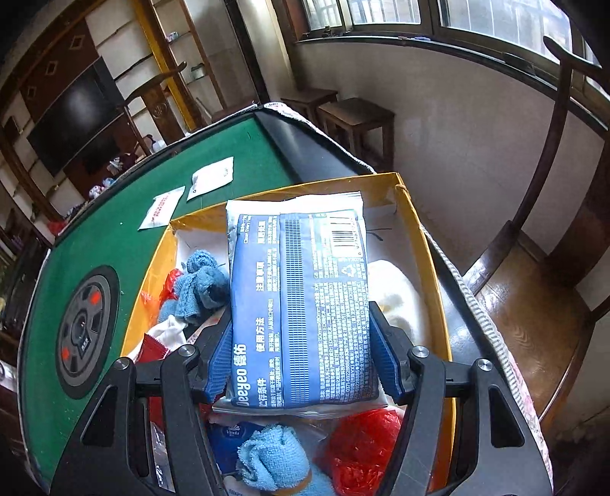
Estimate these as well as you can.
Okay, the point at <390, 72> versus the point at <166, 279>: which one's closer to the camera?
point at <166, 279>
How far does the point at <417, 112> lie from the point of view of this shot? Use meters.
0.820
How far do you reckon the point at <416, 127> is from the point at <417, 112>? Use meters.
0.075
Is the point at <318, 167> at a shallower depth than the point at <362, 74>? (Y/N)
Y
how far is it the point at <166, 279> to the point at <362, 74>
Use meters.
1.361
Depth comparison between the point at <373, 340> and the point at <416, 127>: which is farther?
point at <416, 127>
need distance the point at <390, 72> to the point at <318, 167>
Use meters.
0.964
